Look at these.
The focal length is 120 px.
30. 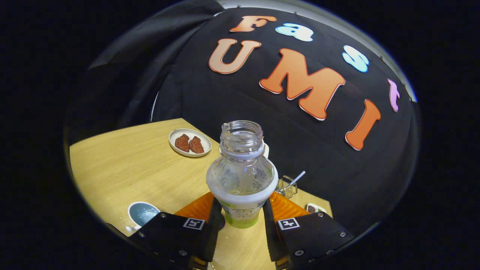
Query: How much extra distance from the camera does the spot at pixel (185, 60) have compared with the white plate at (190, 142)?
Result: About 131 mm.
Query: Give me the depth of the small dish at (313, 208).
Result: About 385 mm.
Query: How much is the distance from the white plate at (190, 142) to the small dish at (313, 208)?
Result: About 644 mm.
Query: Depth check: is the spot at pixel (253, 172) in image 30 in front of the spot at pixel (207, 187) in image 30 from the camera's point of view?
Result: Yes.
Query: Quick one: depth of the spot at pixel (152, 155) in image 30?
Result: About 351 mm.
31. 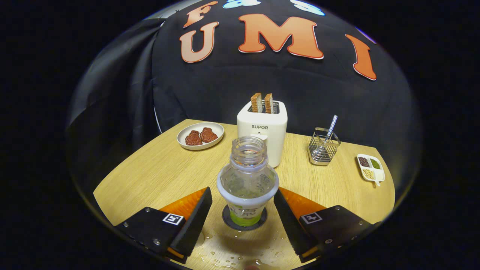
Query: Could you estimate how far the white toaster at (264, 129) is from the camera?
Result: About 274 mm.
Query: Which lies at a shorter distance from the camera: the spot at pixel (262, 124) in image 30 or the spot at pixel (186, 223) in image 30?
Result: The spot at pixel (186, 223) in image 30.
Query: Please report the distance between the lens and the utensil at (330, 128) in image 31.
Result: About 315 mm.
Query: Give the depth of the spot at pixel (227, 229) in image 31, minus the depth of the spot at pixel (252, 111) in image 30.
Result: -394 mm.
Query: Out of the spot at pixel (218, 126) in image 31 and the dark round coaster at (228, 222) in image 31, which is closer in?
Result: The dark round coaster at (228, 222) in image 31.
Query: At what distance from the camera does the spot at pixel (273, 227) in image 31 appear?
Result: About 175 mm.
